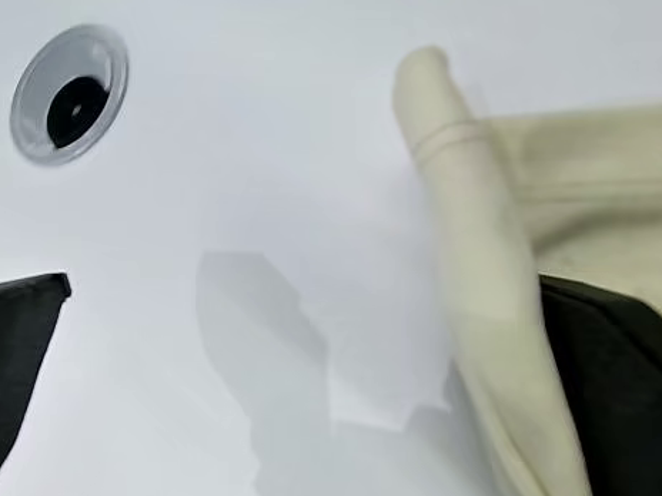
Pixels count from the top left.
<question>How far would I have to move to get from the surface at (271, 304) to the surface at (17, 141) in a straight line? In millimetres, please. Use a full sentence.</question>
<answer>The actual distance between the surface at (271, 304) and the surface at (17, 141) is close to 176 mm.</answer>
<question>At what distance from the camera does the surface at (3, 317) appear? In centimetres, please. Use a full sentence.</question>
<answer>The z-distance from the camera to the surface at (3, 317) is 7.5 cm.</answer>
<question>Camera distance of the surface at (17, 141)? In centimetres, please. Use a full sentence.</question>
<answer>From the lens, the surface at (17, 141) is about 22.1 cm away.</answer>
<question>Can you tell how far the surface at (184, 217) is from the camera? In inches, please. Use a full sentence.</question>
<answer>Along the camera's viewing axis, the surface at (184, 217) is 6.7 in out.</answer>
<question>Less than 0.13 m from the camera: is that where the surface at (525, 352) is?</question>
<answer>Yes.</answer>
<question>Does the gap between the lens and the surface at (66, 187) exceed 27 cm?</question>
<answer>No.</answer>
